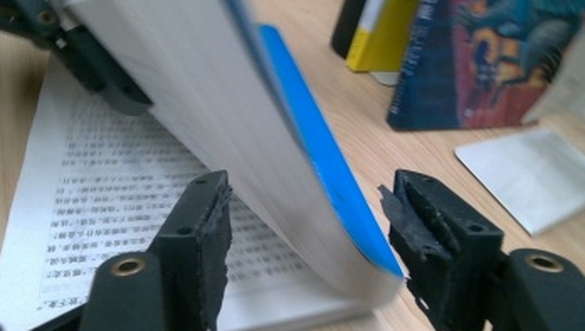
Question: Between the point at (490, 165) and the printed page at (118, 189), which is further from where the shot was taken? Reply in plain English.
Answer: The point at (490, 165) is the more distant one.

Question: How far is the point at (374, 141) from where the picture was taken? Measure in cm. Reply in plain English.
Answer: Approximately 28.2 centimetres.

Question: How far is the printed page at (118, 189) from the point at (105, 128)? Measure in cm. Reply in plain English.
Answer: The distance is about 5.2 centimetres.

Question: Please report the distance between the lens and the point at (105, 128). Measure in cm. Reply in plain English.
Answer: I'd estimate 23.0 centimetres.

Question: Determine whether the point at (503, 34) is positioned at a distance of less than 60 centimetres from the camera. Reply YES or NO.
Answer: YES

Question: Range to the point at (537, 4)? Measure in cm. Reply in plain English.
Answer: It's about 28.5 centimetres away.

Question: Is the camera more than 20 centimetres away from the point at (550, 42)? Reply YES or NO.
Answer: YES

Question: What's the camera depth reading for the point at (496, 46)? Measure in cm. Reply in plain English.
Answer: It's roughly 29.0 centimetres from the lens.

